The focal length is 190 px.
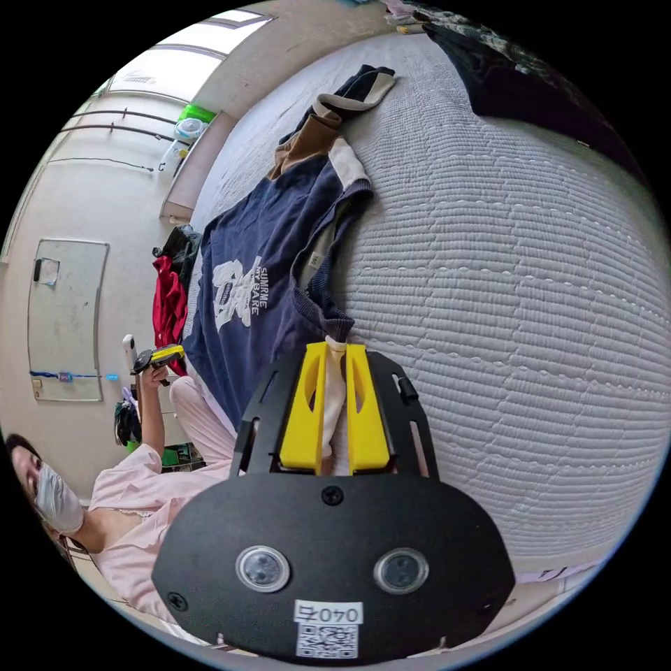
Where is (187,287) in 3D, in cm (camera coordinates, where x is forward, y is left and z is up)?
(63.9, 59.4, 22.5)

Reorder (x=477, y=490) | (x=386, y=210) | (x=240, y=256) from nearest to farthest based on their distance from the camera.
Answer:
1. (x=477, y=490)
2. (x=386, y=210)
3. (x=240, y=256)

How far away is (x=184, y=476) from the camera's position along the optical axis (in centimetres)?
35.9

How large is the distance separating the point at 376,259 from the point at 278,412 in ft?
0.512

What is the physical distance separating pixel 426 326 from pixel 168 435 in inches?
67.40

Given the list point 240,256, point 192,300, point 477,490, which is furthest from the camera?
point 192,300

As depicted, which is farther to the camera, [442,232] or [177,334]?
[177,334]

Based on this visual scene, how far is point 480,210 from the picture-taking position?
0.111 metres

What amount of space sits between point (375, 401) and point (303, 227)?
21.8 cm

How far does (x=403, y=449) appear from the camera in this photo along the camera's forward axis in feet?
0.200

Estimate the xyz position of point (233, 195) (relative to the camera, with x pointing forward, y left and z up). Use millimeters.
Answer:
(449, 309, 453)

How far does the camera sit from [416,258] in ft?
0.484

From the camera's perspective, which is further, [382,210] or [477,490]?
[382,210]

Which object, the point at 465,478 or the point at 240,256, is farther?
the point at 240,256

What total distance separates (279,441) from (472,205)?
20.9 centimetres

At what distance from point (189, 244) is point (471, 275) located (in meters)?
0.944

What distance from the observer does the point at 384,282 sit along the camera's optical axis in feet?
0.541

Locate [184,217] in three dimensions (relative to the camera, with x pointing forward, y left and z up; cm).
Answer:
(110.2, 122.3, 102.5)

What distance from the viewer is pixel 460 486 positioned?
0.110 m

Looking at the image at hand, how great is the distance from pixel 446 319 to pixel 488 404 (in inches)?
2.75

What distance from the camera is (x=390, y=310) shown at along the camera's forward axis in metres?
0.161

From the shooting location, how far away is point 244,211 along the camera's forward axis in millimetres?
338

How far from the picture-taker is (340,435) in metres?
0.184
